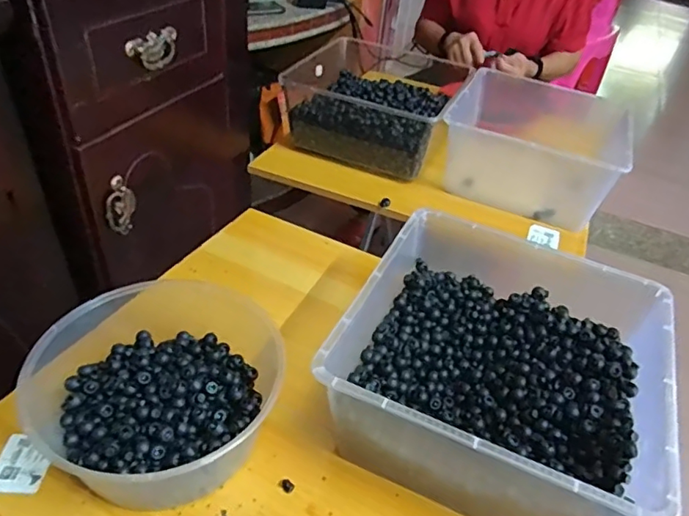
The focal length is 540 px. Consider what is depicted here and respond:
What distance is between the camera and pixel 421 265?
0.68m

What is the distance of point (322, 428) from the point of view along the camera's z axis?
579mm

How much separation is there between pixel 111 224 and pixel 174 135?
16.5 cm

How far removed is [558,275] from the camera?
629 mm

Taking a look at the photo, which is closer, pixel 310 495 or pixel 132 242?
pixel 310 495

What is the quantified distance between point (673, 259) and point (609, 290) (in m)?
1.18

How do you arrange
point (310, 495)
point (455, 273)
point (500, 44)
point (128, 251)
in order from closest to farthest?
point (310, 495) < point (455, 273) < point (128, 251) < point (500, 44)

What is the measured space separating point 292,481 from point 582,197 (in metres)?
0.75

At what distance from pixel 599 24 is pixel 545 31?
0.98 metres

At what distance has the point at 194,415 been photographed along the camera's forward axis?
1.737 ft

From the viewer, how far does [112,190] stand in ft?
2.38

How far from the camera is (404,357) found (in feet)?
1.96

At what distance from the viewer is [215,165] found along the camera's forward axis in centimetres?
93.2

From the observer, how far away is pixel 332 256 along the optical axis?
79.3cm

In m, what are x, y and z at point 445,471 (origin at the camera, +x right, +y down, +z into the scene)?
(0.092, 0.194, 0.487)

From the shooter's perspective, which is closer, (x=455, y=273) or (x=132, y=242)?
(x=455, y=273)

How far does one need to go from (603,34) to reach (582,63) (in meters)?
0.15

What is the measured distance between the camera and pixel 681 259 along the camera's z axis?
1577 millimetres

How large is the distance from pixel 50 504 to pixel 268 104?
1342 mm

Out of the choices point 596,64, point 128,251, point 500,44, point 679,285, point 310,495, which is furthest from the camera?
point 596,64

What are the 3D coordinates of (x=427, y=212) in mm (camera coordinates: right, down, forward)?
(101, -55, 651)

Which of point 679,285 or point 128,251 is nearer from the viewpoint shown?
point 128,251

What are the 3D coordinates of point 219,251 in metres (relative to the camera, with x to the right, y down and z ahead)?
(-0.178, -0.009, 0.769)
